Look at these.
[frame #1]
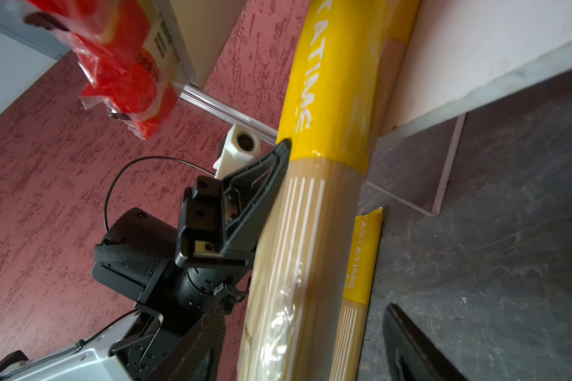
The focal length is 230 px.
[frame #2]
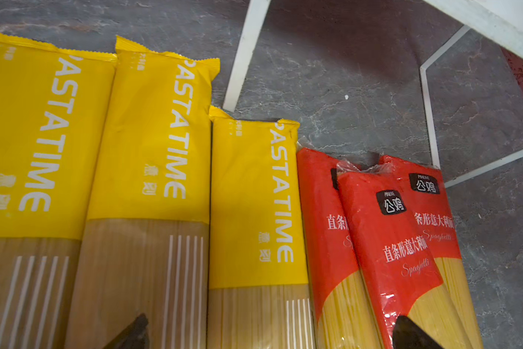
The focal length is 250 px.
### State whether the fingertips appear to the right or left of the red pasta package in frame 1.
right

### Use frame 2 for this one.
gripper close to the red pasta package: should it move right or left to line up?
right

